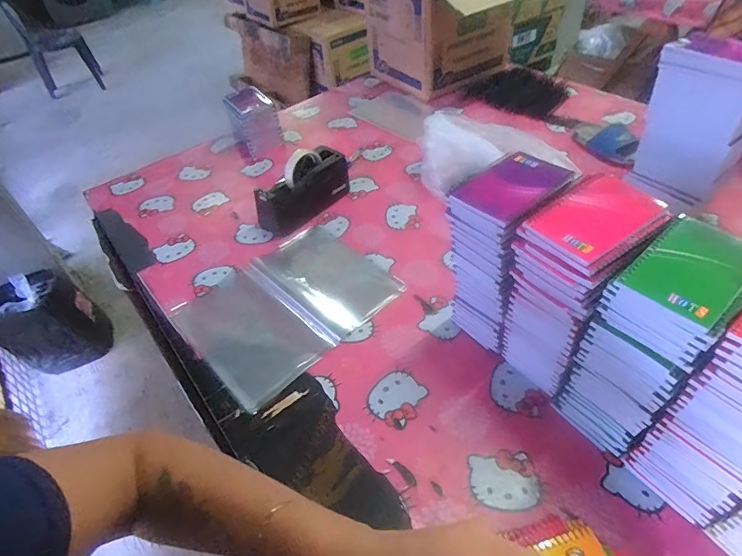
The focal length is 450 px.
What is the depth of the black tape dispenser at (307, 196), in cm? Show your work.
Opposite edges: (258, 221), (345, 157)
Real size ≈ 22.2 cm
Apparent size = √((345 - 258)² + (221 - 157)²) = 108 px
Distance = focal length × real size / apparent size = 450 × 22.2 / 108 = 92.5 cm
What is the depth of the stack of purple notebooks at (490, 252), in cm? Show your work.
Opposite edges: (531, 155), (458, 325)
Real size ≈ 25.7 cm
Apparent size = √((531 - 458)² + (325 - 155)²) = 185 px
Distance = focal length × real size / apparent size = 450 × 25.7 / 185 = 62.5 cm
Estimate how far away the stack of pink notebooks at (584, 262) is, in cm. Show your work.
Opposite edges: (622, 181), (505, 361)
Real size ≈ 26.7 cm
Apparent size = √((622 - 505)² + (361 - 181)²) = 215 px
Distance = focal length × real size / apparent size = 450 × 26.7 / 215 = 55.9 cm
